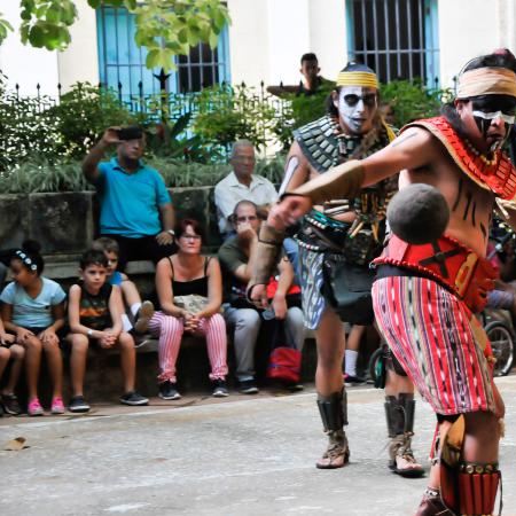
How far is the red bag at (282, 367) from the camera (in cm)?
1015.6
